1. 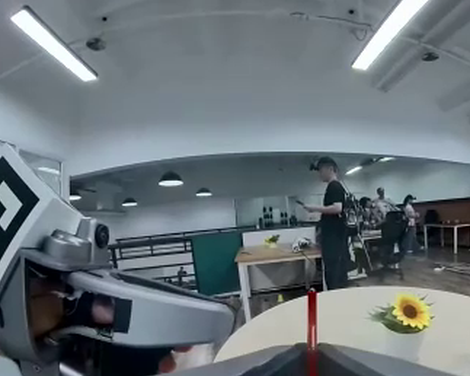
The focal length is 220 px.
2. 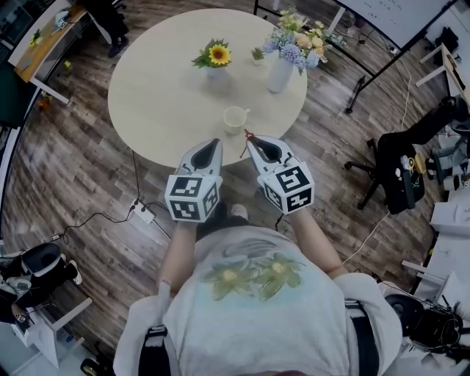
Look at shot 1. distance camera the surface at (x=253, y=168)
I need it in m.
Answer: approximately 4.91 m
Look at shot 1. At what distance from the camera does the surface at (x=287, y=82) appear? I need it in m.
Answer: approximately 3.21 m
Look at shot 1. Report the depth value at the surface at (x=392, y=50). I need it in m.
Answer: approximately 2.45 m
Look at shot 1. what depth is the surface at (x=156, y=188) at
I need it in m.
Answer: approximately 5.10 m
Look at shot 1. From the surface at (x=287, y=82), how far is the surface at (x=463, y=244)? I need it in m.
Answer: approximately 5.06 m
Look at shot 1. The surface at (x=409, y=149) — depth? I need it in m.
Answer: approximately 3.00 m
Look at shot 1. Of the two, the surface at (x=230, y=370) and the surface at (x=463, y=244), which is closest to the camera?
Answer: the surface at (x=230, y=370)
